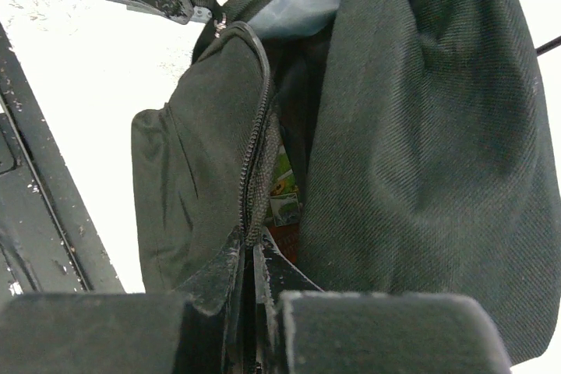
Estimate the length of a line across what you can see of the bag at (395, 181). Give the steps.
Actual size ≈ 29.0 cm
Endpoints: (134, 181), (556, 181)
Size in the image = 556 − 134 = 422 px
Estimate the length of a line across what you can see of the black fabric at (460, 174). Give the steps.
Actual size ≈ 10.5 cm
Endpoints: (310, 157), (556, 186)
Size in the image = √((556 − 310)² + (186 − 157)²) = 248 px
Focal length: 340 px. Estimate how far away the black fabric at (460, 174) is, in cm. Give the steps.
Distance = focal length × actual size ÷ size in the image = 340 × 10.5 ÷ 248 = 14.4 cm
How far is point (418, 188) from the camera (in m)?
0.144
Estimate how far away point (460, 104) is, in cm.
15.0
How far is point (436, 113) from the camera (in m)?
0.153
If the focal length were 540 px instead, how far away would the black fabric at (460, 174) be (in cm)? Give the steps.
Distance = focal length × actual size ÷ size in the image = 540 × 10.5 ÷ 248 = 22.9 cm
